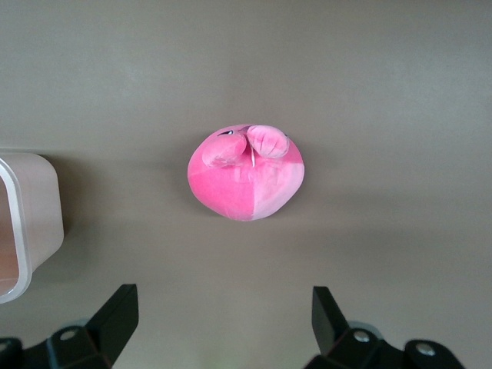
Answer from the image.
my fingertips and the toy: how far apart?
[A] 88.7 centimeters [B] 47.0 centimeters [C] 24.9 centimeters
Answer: [C]
